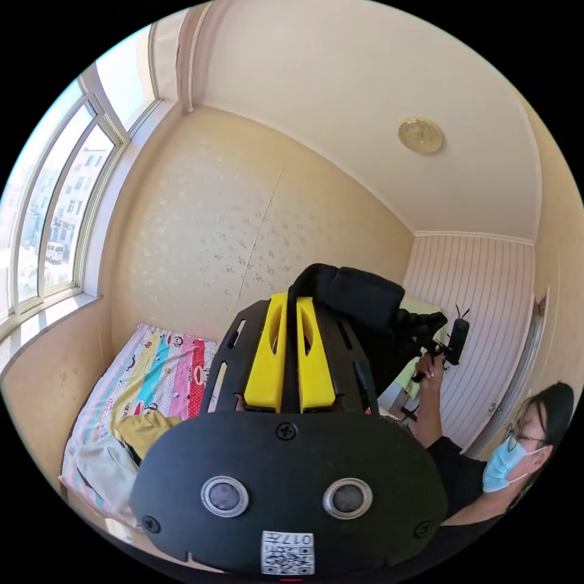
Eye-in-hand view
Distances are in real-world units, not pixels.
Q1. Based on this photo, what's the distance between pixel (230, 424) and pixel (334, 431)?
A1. 3.5cm

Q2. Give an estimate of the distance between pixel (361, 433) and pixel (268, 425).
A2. 3.2cm

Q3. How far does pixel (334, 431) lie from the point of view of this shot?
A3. 4.6cm

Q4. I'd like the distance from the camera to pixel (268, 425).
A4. 4.8cm

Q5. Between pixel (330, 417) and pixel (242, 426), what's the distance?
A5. 3.0cm

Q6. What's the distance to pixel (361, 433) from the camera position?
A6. 4.5cm

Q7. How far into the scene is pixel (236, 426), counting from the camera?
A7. 4.7cm

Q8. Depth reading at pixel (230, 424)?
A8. 4.7cm

